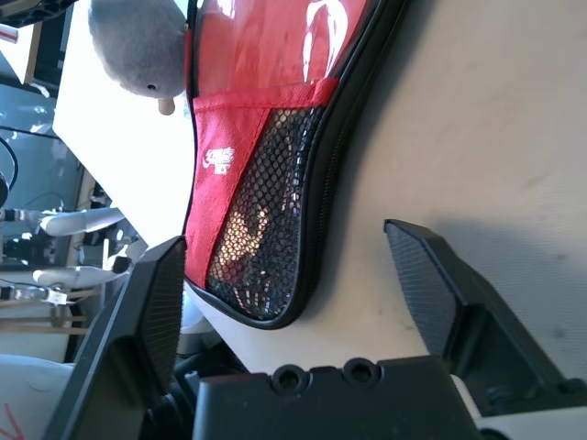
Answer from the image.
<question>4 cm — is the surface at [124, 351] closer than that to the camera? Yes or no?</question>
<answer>no</answer>
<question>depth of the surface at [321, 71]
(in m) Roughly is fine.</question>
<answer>0.17 m</answer>
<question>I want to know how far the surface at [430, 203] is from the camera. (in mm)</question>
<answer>162 mm</answer>
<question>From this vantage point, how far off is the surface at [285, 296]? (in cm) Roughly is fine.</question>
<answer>19 cm</answer>
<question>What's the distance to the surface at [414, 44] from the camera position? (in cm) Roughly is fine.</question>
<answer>17 cm</answer>
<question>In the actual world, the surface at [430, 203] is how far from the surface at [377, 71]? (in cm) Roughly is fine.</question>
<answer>7 cm</answer>
